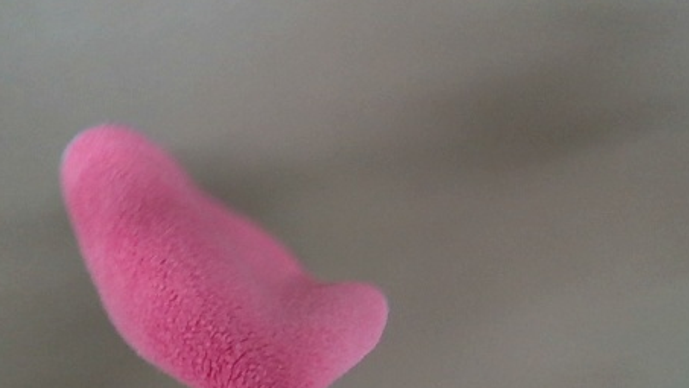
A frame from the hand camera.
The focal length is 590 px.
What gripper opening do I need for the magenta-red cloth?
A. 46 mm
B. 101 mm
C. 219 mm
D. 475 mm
A
